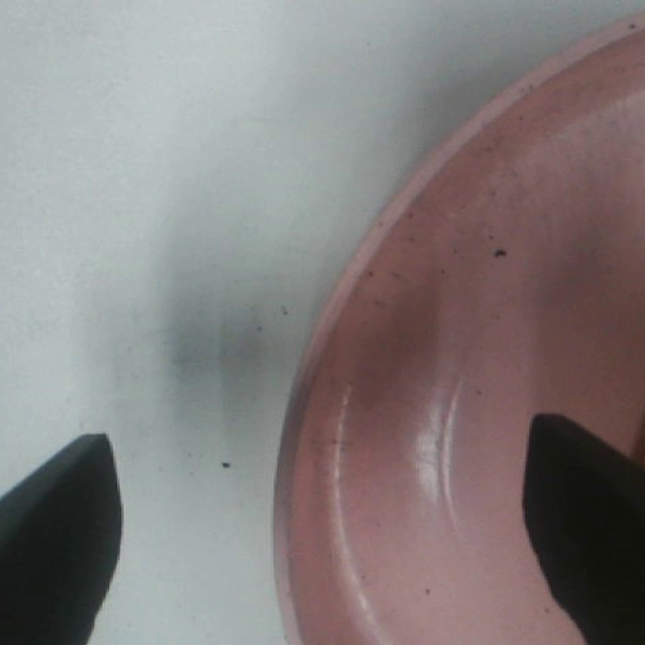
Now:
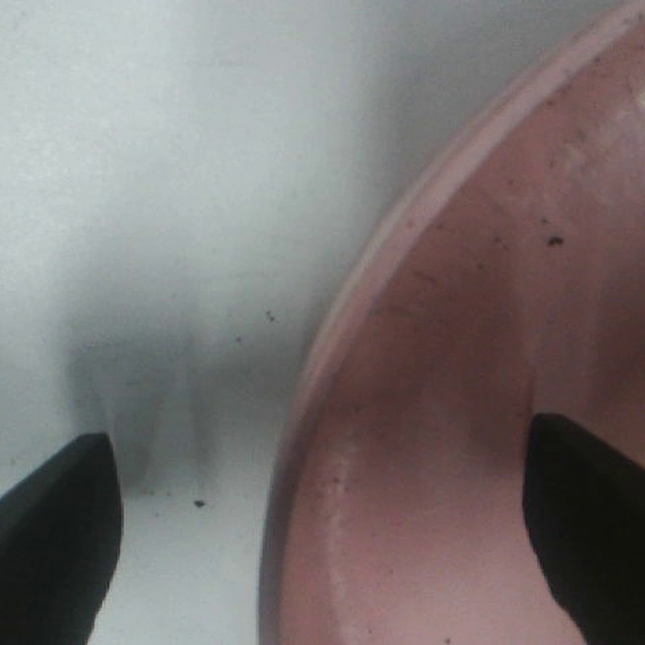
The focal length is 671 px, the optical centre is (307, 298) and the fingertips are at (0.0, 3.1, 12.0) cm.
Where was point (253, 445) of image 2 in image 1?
[267, 413]
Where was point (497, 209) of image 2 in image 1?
[451, 224]
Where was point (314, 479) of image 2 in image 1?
[316, 439]
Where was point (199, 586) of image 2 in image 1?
[225, 538]
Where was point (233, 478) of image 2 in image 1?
[251, 443]
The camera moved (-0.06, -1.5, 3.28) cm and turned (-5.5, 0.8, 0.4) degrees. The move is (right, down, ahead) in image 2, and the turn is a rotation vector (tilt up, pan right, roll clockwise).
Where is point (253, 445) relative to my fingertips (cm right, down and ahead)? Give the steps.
In image 1: (267, 413)
Lens distortion: small
With the camera's turn undone = (267, 413) rotated by (5.5, -0.8, -0.4) degrees = (259, 348)
Shift in y = 348 - 445 = -97 px
Pixels from centre = 348 - 298 = 50 px
Depth = (focal length × move down - pixels from centre × move ahead) / shift = (671 × (-1.5) - 50 × 3.28) / (-97) = (-1006.5 - 164) / (-97) = -1170.5 / (-97) = 12.1 cm
Right of the camera = (x - centre x) × depth / focal length = (253 - 307) × 12.1 / 671 = -1.0 cm
Down from the camera = (y - centre y) × depth / focal length = (445 - 298) × 12.1 / 671 = 2.7 cm
Offset = (right, down, depth) - fingertips = (-1.0, 2.7, 12.1) - (0.0, 3.1, 12.0) = (-1.0, -0.4, 0.1) cm
Between the fingers? yes
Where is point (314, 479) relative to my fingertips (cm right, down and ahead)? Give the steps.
In image 1: (316, 439)
Lens distortion: small
With the camera's turn undone = (316, 439) rotated by (5.5, -0.8, -0.4) degrees = (307, 373)
Shift in y = 373 - 479 = -106 px
Pixels from centre = 373 - 298 = 75 px
Depth = (focal length × move down - pixels from centre × move ahead) / shift = (671 × (-1.5) - 75 × 3.28) / (-106) = (-1006.5 - 246) / (-106) = -1252.5 / (-106) = 11.8 cm
Right of the camera = (x - centre x) × depth / focal length = (314 - 307) × 11.8 / 671 = 0.1 cm
Down from the camera = (y - centre y) × depth / focal length = (479 - 298) × 11.8 / 671 = 3.2 cm
Offset = (right, down, depth) - fingertips = (0.1, 3.2, 11.8) - (0.0, 3.1, 12.0) = (0.1, 0.1, -0.2) cm
Between the fingers? yes
